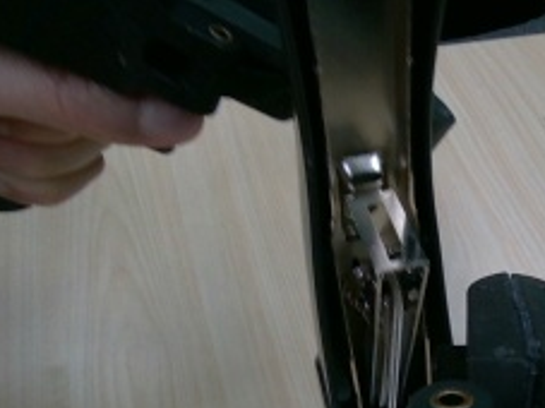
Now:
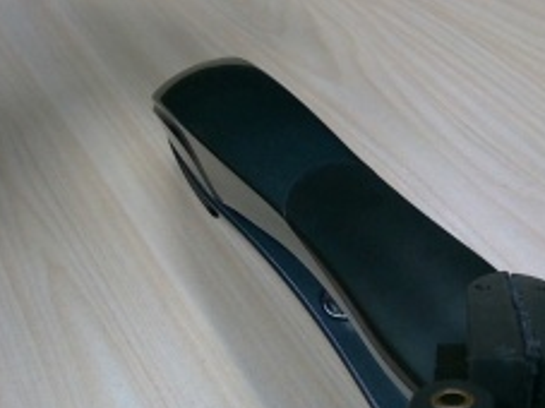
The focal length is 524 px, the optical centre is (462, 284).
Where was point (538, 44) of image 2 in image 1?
out of view
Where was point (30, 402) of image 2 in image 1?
out of view
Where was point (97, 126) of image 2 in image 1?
[248, 377]
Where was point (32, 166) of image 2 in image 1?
out of view
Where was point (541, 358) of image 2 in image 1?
on the gripper
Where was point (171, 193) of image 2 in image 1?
out of view
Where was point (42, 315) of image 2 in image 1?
out of view
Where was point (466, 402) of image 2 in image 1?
on the gripper
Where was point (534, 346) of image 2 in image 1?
on the gripper
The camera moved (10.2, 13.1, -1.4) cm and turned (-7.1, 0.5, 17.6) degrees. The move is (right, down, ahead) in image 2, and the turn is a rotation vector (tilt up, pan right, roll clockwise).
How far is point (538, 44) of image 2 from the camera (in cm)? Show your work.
In image 1: out of view, so can't triangulate
Depth: about 31.2 cm
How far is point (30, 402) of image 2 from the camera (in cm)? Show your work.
In image 1: out of view, so can't triangulate
Depth: about 21.0 cm
